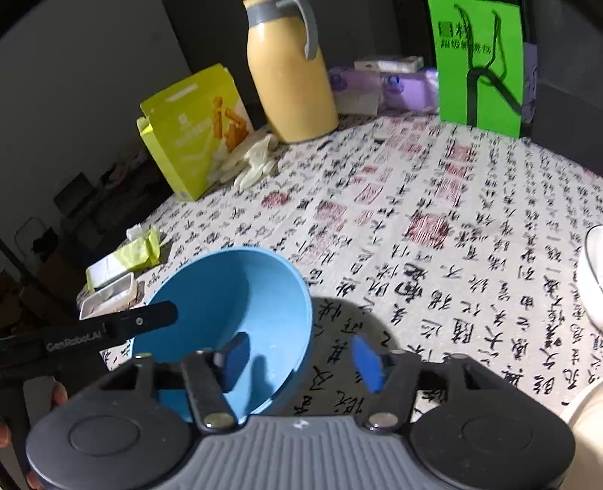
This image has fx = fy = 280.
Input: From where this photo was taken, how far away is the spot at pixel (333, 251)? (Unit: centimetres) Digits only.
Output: 30.6
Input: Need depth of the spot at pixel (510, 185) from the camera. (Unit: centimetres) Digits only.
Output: 30.4
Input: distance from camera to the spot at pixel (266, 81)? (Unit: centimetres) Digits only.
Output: 42.7
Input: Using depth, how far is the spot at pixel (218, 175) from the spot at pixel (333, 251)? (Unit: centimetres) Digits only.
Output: 28.5
